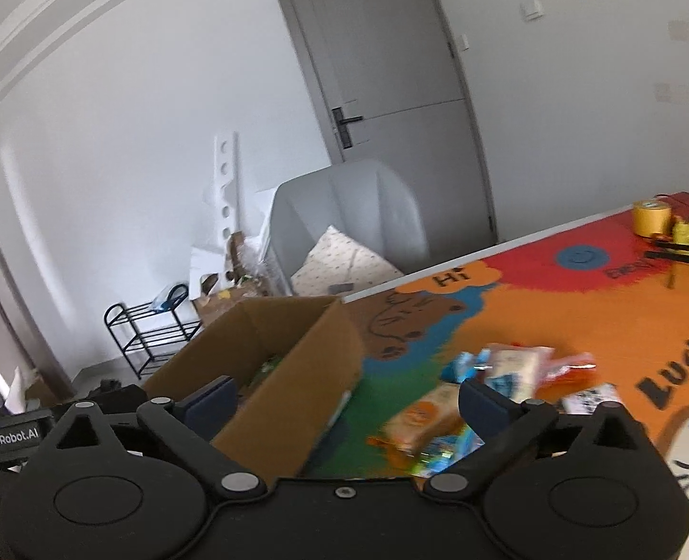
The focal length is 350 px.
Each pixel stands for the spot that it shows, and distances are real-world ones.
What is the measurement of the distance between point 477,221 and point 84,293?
268.3cm

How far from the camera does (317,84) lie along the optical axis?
67.90 inches

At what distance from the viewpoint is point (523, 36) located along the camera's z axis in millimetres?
1058

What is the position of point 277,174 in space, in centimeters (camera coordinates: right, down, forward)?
(-37.0, -58.2, 188.6)

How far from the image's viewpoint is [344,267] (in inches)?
42.95

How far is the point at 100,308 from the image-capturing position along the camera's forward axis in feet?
6.788

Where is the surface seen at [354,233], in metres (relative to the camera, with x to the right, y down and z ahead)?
(0.031, -0.153, 1.166)

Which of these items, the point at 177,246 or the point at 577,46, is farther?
the point at 177,246

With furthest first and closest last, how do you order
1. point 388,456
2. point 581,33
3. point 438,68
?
1. point 438,68
2. point 581,33
3. point 388,456

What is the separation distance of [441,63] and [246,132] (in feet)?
3.844

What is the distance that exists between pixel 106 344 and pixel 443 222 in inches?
97.98

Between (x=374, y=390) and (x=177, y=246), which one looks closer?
(x=374, y=390)

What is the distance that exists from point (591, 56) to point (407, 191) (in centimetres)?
80.9

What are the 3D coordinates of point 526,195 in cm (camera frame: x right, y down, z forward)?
(91.4, -43.5, 160.0)

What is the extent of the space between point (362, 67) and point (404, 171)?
2.138ft

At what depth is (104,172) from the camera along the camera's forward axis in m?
1.752

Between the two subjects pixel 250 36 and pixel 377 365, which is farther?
pixel 250 36

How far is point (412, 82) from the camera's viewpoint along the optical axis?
69.12 inches

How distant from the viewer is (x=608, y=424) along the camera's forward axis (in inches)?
2.65

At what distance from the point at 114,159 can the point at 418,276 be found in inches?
79.81

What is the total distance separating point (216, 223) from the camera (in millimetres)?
1925

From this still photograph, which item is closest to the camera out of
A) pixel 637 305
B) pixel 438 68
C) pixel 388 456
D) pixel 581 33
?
pixel 388 456

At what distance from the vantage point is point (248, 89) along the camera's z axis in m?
1.696
